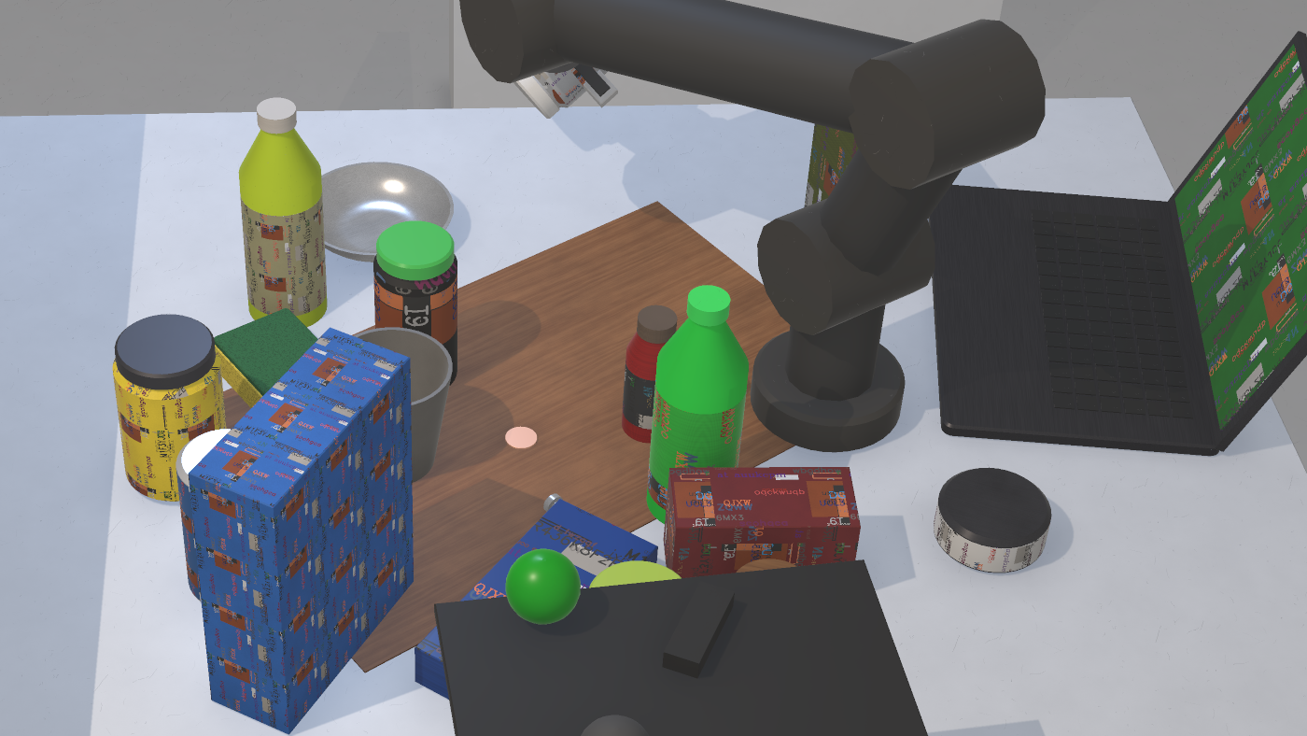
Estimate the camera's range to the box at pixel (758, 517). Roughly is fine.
1.6 m, roughly.
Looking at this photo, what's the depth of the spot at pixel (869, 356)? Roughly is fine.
Maybe 1.8 m.
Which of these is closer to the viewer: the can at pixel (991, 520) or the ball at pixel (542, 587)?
The ball is the nearer one.
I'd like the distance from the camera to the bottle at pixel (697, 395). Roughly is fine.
The bottle at pixel (697, 395) sits about 1.6 m away.
